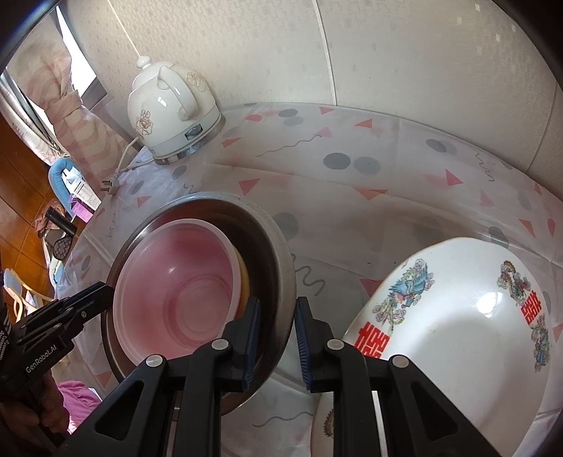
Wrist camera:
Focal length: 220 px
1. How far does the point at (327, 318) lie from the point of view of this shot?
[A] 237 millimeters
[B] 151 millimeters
[B]
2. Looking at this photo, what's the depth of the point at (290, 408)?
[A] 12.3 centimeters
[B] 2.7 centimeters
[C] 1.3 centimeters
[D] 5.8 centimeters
[A]
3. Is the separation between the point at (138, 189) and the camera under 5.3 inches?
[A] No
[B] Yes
[A]
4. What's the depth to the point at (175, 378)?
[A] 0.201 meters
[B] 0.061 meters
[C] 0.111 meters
[B]
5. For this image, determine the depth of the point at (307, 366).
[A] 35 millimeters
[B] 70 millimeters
[B]
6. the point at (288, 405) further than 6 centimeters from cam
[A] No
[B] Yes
[B]
